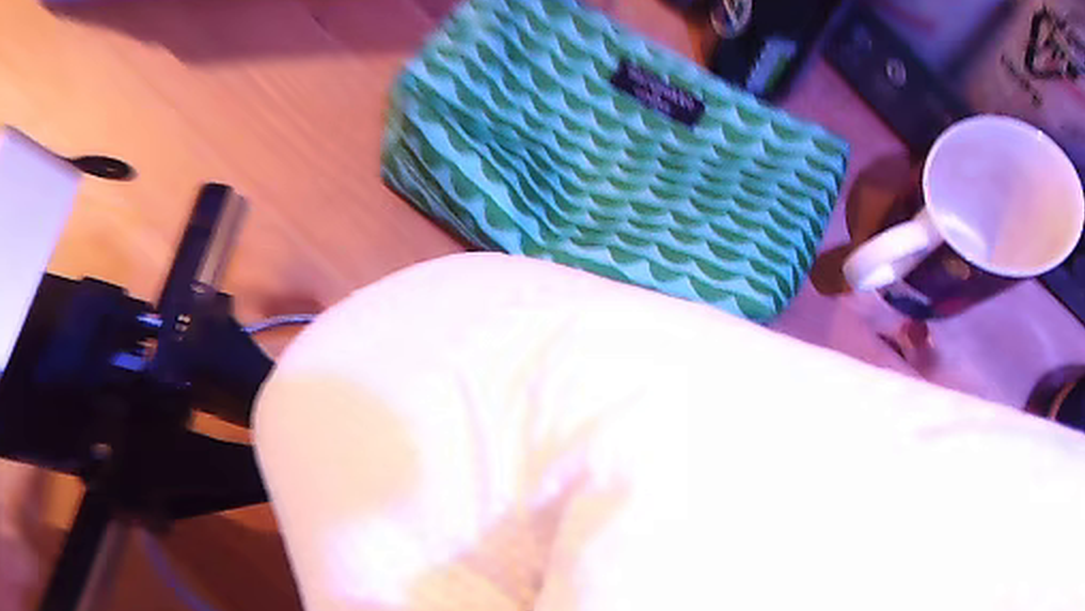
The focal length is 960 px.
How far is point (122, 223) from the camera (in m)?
0.467
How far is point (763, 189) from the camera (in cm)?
49.5
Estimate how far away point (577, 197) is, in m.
0.484
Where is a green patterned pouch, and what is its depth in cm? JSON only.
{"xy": [549, 133], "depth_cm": 50.0}
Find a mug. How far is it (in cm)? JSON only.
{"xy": [1000, 218], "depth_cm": 46.2}
